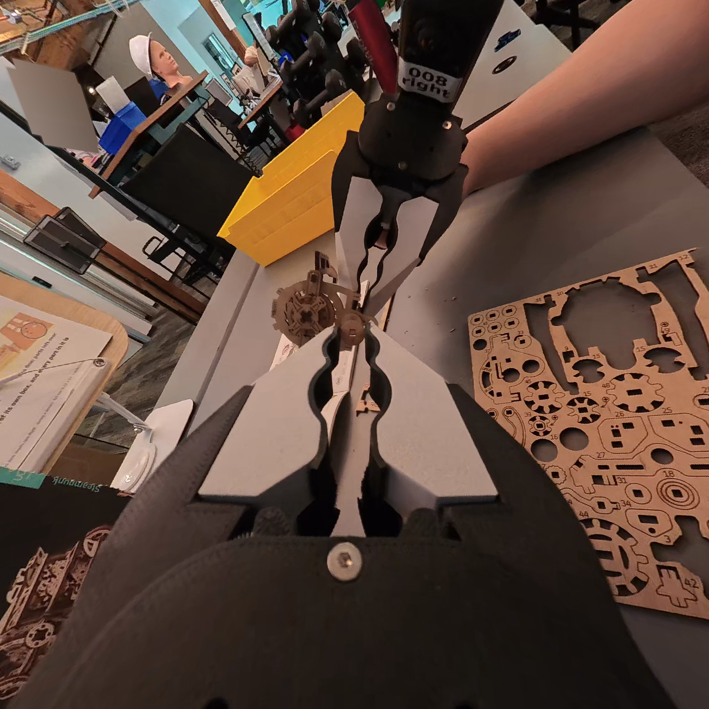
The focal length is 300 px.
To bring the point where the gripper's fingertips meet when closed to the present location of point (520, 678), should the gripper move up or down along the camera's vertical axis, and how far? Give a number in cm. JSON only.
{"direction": "down", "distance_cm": 5.7}

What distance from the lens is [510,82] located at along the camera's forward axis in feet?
1.393

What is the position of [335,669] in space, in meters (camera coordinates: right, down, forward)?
(-0.003, 0.042, 0.040)

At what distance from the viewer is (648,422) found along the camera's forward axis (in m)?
0.154

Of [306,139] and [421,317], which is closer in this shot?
[421,317]

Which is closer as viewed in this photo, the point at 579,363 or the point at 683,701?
the point at 683,701

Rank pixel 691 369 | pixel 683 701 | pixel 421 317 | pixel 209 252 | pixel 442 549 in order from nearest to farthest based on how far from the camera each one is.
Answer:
pixel 442 549, pixel 683 701, pixel 691 369, pixel 421 317, pixel 209 252

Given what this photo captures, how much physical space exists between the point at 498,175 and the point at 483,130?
0.141 feet

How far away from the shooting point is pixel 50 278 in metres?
3.224

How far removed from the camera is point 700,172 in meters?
0.905

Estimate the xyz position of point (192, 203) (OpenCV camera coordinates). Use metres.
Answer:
(-0.524, -0.488, 0.960)

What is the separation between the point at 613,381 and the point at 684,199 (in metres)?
0.147

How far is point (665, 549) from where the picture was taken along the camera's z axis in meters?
0.132

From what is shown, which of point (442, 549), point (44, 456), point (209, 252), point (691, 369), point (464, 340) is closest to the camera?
point (442, 549)

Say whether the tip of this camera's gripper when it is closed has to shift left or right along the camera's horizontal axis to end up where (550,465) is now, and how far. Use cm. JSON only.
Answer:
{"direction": "right", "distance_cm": 11.1}

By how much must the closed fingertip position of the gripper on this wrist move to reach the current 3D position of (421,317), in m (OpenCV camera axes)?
(0.066, -0.022, 0.137)

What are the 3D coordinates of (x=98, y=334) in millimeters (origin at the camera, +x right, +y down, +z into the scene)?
(-339, -27, 394)

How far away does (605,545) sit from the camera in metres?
0.140

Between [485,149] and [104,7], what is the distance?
724.0 centimetres

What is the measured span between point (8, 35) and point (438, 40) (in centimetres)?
610.2

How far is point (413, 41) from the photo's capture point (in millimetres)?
156

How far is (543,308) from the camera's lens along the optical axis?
8.69 inches

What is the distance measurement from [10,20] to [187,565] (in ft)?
19.920

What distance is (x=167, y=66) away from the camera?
7.069 feet

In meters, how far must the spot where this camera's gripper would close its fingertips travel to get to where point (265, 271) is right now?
0.514

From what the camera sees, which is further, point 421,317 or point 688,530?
point 421,317

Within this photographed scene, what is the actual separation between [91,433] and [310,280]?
4.297 metres
